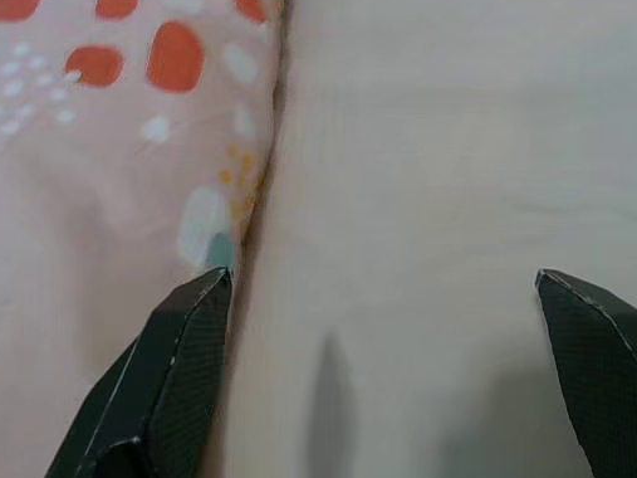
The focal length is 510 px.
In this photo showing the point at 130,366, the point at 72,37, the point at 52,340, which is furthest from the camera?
the point at 72,37

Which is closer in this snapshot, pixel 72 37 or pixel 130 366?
pixel 130 366

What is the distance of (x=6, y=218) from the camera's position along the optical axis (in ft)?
0.520

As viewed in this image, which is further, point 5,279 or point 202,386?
point 5,279

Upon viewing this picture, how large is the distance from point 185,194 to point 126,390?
130mm

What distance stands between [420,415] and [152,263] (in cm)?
9.7

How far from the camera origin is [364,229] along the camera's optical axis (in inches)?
8.00

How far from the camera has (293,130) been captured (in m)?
0.259

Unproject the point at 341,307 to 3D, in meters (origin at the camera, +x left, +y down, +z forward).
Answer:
(-0.008, 0.025, 0.185)

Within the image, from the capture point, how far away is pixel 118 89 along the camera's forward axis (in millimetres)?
210

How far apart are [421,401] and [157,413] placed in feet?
0.321

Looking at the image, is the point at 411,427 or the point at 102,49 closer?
the point at 411,427

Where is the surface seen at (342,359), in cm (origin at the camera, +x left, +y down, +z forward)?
(-0.8, 4.0, 17.2)

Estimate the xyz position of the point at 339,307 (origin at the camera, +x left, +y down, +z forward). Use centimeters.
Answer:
(-0.8, 2.5, 18.6)

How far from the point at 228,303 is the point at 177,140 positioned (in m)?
0.119

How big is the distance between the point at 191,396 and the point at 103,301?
8.2cm

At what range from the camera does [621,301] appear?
9.1 centimetres

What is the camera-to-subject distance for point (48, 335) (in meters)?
0.140

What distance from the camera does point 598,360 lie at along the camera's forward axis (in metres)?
0.084

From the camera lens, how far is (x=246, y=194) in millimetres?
228

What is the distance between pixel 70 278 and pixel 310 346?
80 millimetres

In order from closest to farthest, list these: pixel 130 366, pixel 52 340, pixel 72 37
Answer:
pixel 130 366 → pixel 52 340 → pixel 72 37

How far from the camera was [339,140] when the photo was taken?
24.2cm
